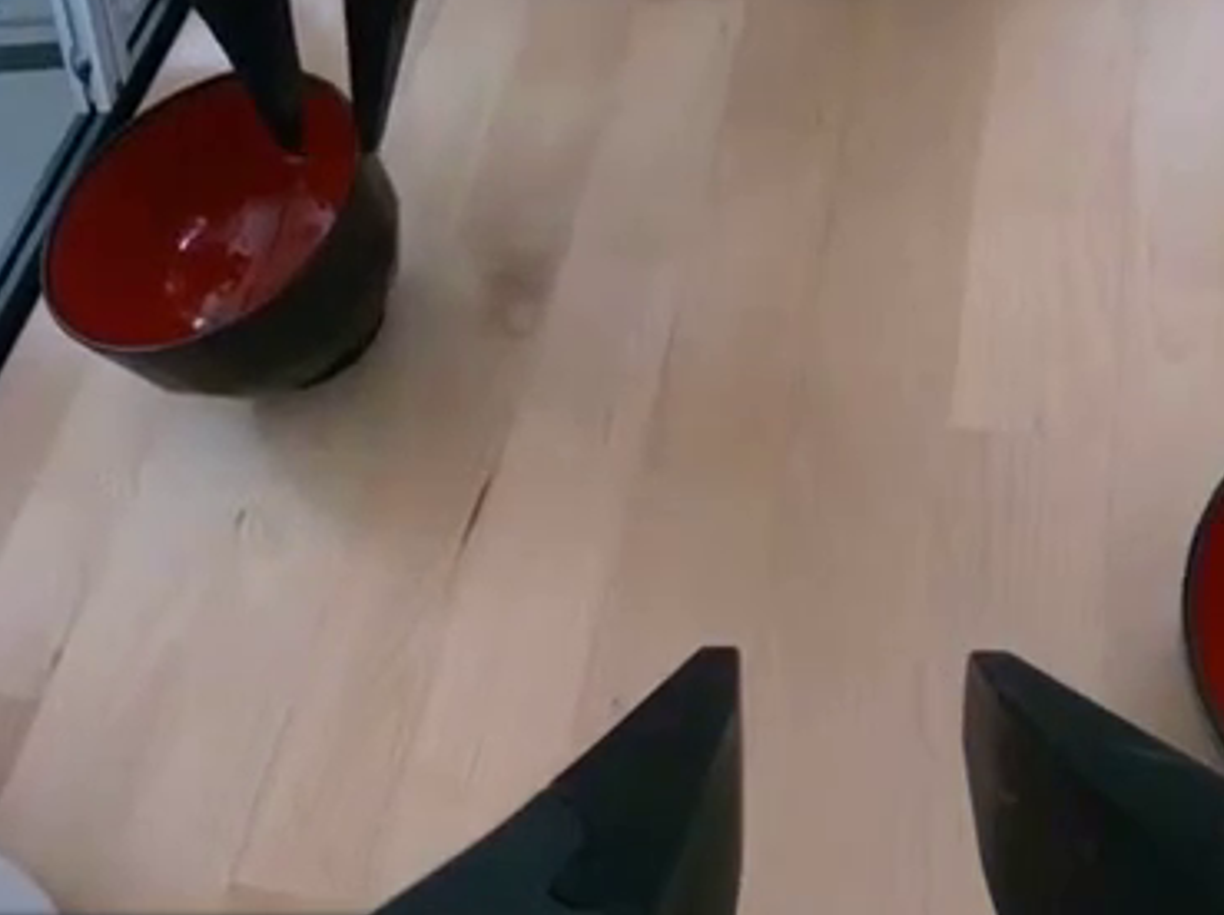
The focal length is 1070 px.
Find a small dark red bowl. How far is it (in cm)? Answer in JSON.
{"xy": [220, 240], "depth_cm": 37.5}
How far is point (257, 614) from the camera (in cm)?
34.6
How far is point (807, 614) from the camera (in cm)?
30.6
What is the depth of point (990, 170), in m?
0.360
